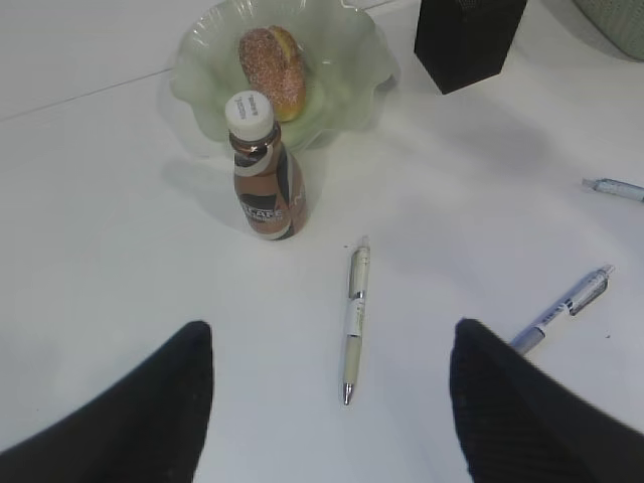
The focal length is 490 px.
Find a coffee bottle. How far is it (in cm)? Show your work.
Position in the image: (269, 183)
Edges: (235, 176), (290, 154)
Span in pixels = sqrt((290 - 235)^2 + (176 - 154)^2) = 59 px
Physical span: about 4.6 cm
Depth = focal length * physical span / span in pixels = 490 * 4.6 / 59 = 38.2 cm
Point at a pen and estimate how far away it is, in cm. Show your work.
Position in the image: (358, 276)
Edges: (346, 405), (362, 238)
Span in pixels = sqrt((362 - 346)^2 + (405 - 238)^2) = 168 px
Physical span: about 14.8 cm
Depth = focal length * physical span / span in pixels = 490 * 14.8 / 168 = 43.2 cm
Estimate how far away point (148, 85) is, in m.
0.560
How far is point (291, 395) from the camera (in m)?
0.405
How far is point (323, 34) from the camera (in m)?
0.554
